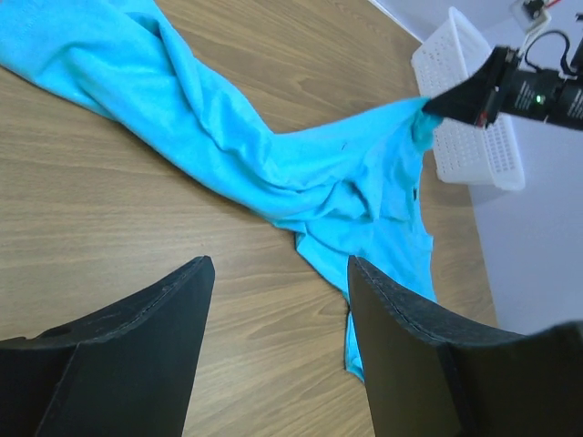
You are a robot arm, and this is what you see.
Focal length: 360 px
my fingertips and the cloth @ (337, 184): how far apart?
10.9 in

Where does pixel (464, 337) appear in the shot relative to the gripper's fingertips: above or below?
below

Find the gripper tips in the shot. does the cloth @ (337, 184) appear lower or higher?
higher

